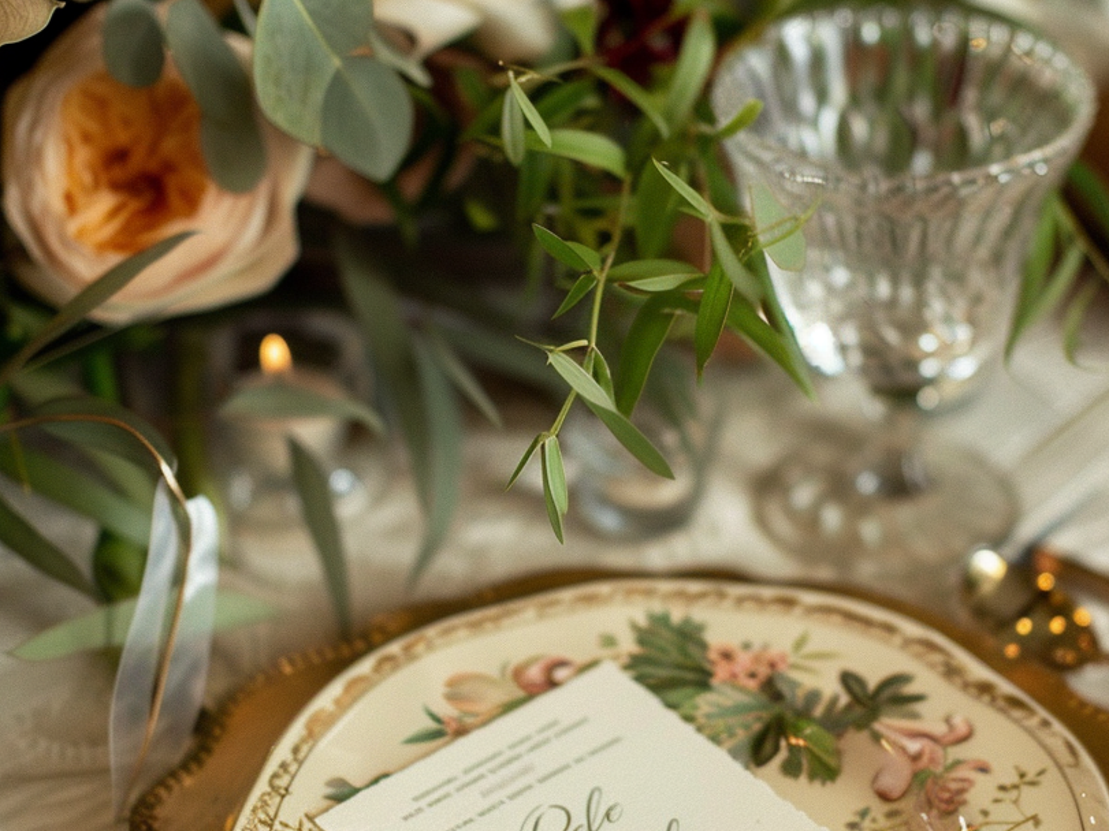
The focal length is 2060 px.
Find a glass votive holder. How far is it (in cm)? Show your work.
Location: (271, 433)
Endpoints: (276, 528), (297, 310)
Size in pixels = sqrt((297 - 276)^2 + (528 - 310)^2) = 219 px
Real size ≈ 7.9 cm
Depth = focal length * real size / size in pixels = 2060 * 7.9 / 219 = 74.3 cm
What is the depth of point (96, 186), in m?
0.631
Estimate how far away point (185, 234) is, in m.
0.619
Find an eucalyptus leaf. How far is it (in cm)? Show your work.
Location: (405, 383)
Endpoints: (346, 228), (446, 529)
Size in pixels = sqrt((446 - 346)^2 + (529 - 228)^2) = 317 px
Real size ≈ 10.8 cm
Depth = focal length * real size / size in pixels = 2060 * 10.8 / 317 = 70.2 cm
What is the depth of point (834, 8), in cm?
73.2
